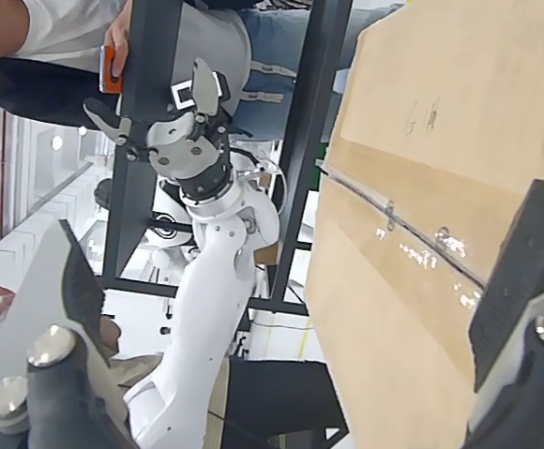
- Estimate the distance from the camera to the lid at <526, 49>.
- It's about 12 centimetres away.
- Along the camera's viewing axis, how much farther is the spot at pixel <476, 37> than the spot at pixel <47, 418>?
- Around 8 centimetres deeper.
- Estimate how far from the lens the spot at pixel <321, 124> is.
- About 80 centimetres from the camera.
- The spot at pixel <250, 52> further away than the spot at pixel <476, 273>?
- yes
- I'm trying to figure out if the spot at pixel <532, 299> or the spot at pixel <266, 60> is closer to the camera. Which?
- The spot at pixel <532, 299>, I think.
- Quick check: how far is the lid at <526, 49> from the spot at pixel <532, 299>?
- About 9 centimetres, straight-line.
